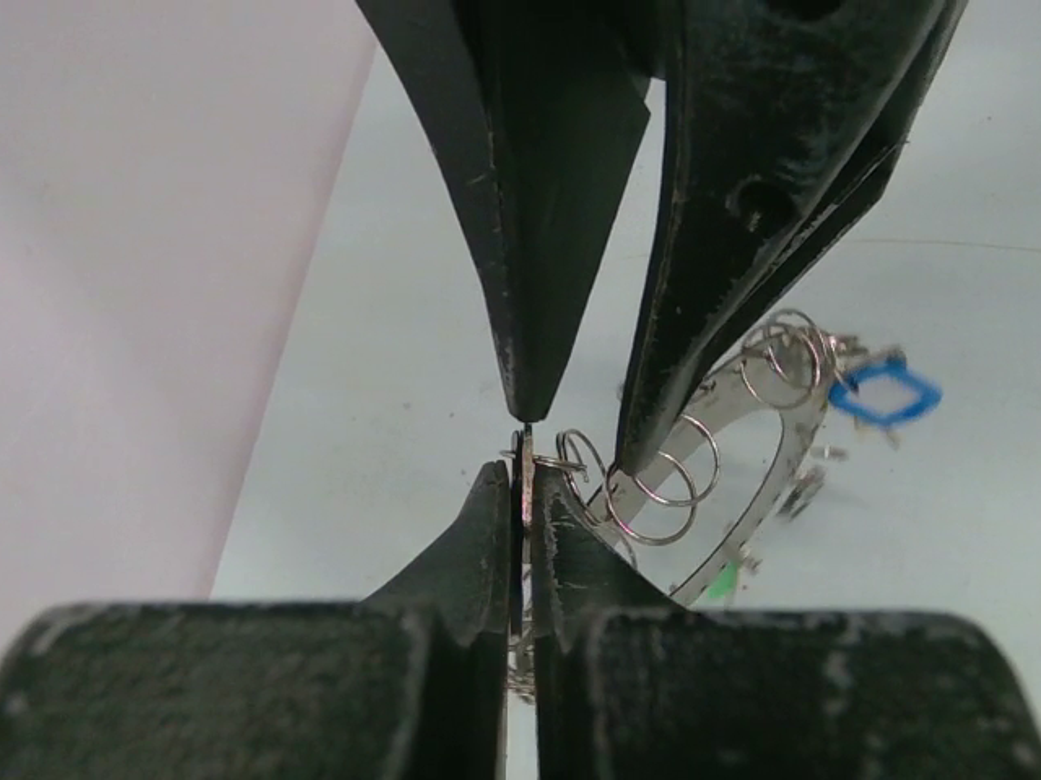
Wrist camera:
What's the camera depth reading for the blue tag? 0.352 metres.
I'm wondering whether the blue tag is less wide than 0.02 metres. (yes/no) No.
